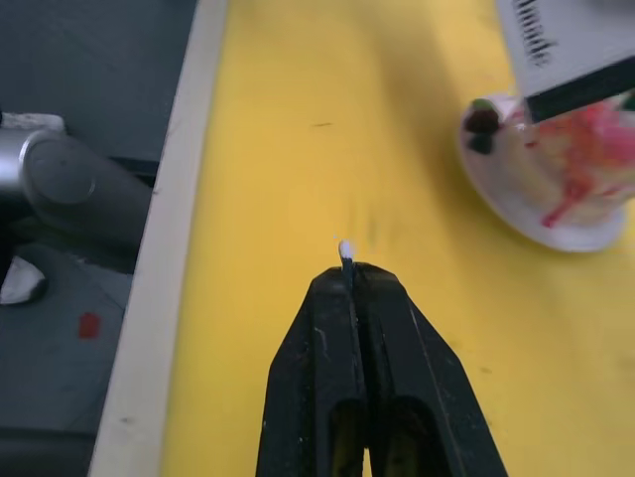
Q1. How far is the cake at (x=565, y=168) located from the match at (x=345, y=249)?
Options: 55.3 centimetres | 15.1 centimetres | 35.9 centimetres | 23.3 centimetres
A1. 15.1 centimetres

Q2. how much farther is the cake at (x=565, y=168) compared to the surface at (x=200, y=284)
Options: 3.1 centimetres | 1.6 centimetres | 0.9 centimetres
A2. 3.1 centimetres

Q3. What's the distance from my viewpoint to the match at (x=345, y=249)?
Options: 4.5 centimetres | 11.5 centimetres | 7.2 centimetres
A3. 11.5 centimetres

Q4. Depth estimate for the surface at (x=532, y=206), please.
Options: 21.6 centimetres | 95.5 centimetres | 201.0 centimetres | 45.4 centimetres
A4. 21.6 centimetres

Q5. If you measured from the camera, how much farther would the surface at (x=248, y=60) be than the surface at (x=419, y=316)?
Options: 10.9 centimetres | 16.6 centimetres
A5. 16.6 centimetres

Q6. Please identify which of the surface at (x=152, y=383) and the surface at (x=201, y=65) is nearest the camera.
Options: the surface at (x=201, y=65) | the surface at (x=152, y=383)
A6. the surface at (x=152, y=383)

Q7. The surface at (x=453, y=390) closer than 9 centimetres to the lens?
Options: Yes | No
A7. Yes

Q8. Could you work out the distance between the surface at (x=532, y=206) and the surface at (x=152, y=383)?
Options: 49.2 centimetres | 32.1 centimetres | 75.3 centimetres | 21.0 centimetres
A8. 21.0 centimetres

